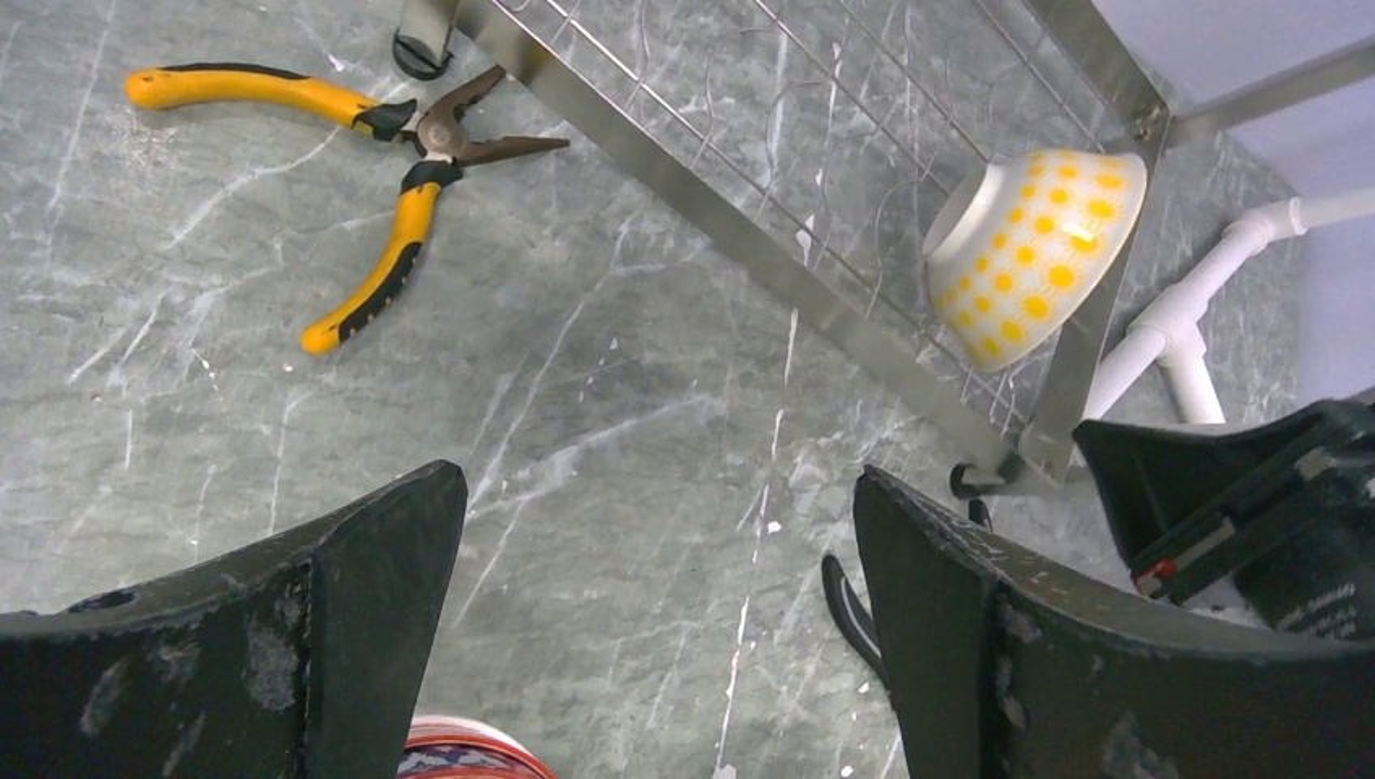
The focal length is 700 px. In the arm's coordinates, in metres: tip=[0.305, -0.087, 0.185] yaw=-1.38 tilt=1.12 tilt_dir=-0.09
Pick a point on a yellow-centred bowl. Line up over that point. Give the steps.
Yellow-centred bowl: pixel (1033, 223)
Going straight down, the gripper lands at: (469, 487)
Offset right in the image ~ 0.205 m
Offset up in the image ~ 0.118 m
Image right, in the arm's axes = (cos(yaw), sin(yaw)) = (cos(-1.38), sin(-1.38)) = (0.190, -0.982)
Image up, in the arm's axes = (-sin(yaw), cos(yaw)) = (0.982, 0.190)
Move = offset right * image right + offset up * image up = 0.205 * (0.190, -0.982) + 0.118 * (0.982, 0.190) = (0.155, -0.179) m
New position = tip + move = (0.305, -0.087) + (0.155, -0.179) = (0.460, -0.266) m
Distance to move = sqrt(0.155**2 + (-0.179)**2) = 0.237 m
Lined up before the move (within 0.02 m)? 0.237 >= 0.02, so no
